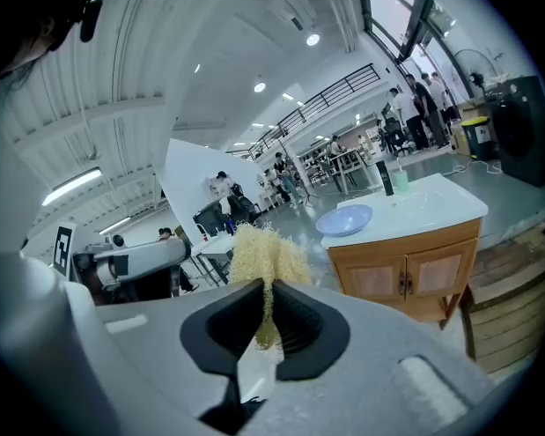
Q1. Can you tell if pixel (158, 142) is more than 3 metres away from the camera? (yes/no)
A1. No.

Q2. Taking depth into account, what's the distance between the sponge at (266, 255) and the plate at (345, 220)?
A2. About 0.58 metres.

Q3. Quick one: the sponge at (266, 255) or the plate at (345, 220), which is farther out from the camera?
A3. The plate.

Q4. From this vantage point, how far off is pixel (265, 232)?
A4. About 0.12 metres.

